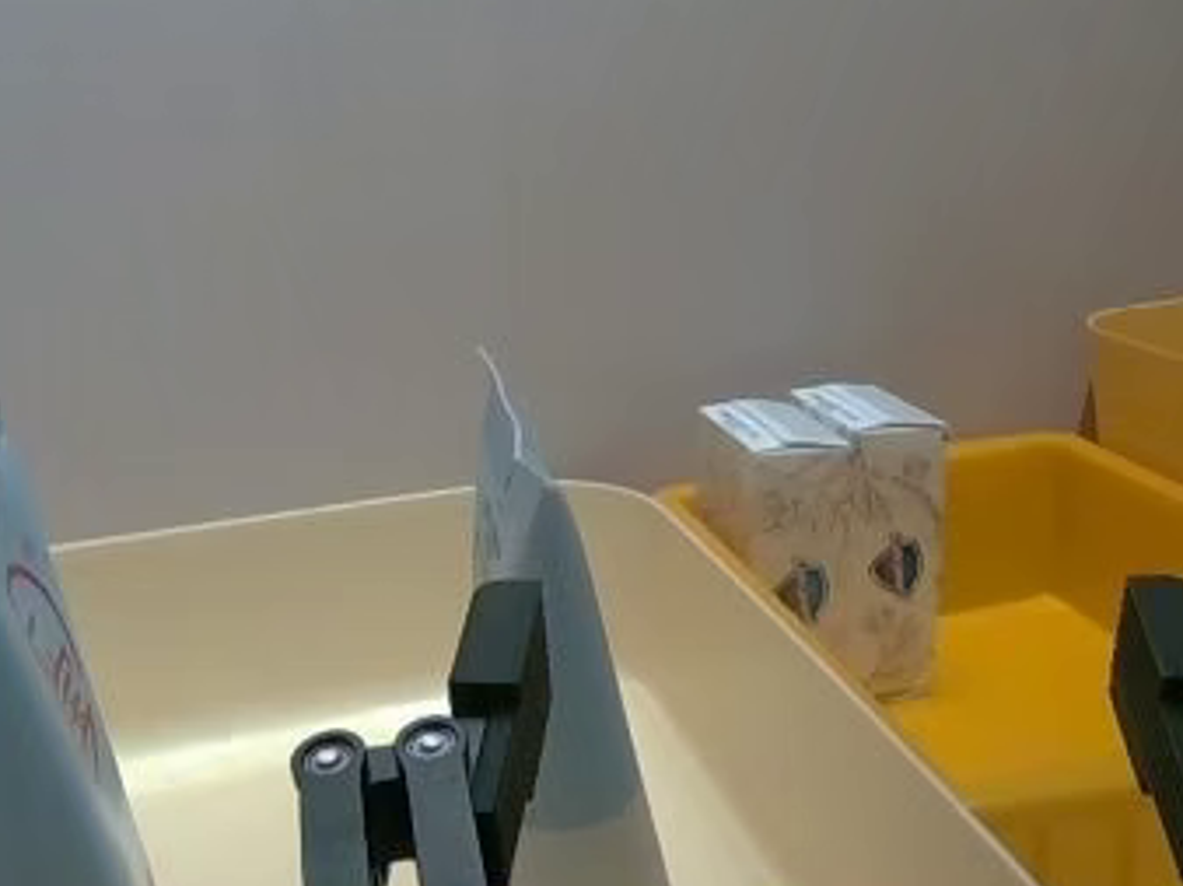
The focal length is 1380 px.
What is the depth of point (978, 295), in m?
0.553
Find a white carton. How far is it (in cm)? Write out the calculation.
Location: (778, 467)
Opposite edges: (715, 525), (845, 525)
Apparent span = 845 - 715 = 130 px
Physical span: about 4.4 cm
Depth = focal length * physical span / apparent span = 1380 * 4.4 / 130 = 46.7 cm
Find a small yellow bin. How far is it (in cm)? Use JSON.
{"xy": [1051, 520], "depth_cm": 56.1}
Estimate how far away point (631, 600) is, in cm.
47.8
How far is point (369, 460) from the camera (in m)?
0.478
